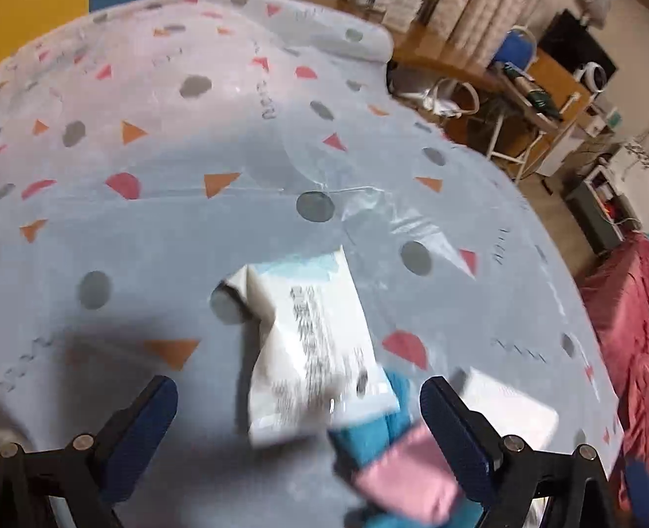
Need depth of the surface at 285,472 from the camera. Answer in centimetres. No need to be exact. 14 cm
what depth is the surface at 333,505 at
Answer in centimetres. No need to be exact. 14 cm
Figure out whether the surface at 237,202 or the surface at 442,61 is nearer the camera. the surface at 237,202
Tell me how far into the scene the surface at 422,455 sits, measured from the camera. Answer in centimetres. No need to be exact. 14 cm
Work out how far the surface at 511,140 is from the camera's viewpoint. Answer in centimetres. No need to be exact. 139 cm
